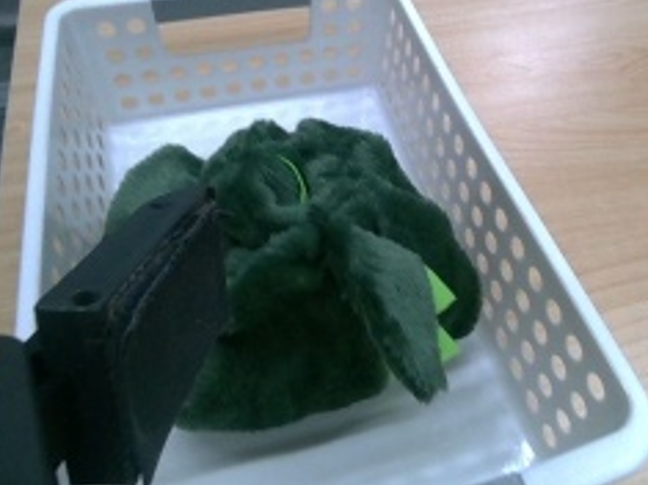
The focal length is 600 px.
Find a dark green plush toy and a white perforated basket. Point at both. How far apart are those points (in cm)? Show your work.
Dark green plush toy: at (354, 290), depth ≈ 17.8 cm
White perforated basket: at (536, 431), depth ≈ 23.2 cm
Difference in the image plane ≈ 9.4 cm
Depth difference = 23.2 - 17.8 = 5.4 cm
Total distance = √(difference in the image plane² + depth difference²) = √(9.4² + 5.4²) = 10.8 cm
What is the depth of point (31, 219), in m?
0.200
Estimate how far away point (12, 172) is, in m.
0.308
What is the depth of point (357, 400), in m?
0.222
